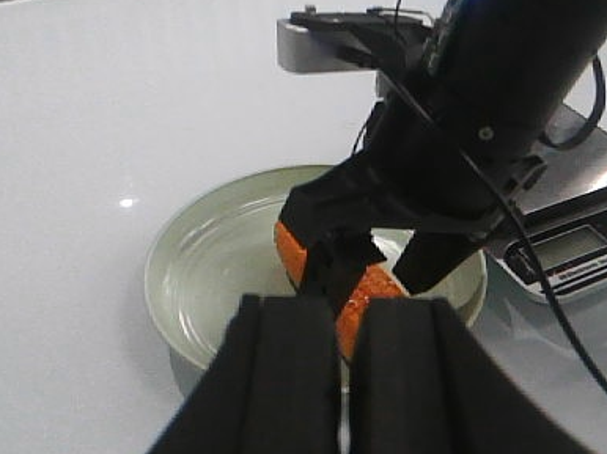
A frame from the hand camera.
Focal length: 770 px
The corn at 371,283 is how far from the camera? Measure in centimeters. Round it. 40
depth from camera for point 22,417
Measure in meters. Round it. 0.42
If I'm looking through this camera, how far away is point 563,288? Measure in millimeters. 440
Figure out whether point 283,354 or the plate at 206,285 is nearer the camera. point 283,354
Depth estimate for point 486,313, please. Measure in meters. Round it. 0.46
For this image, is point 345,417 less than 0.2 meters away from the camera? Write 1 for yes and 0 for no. 0
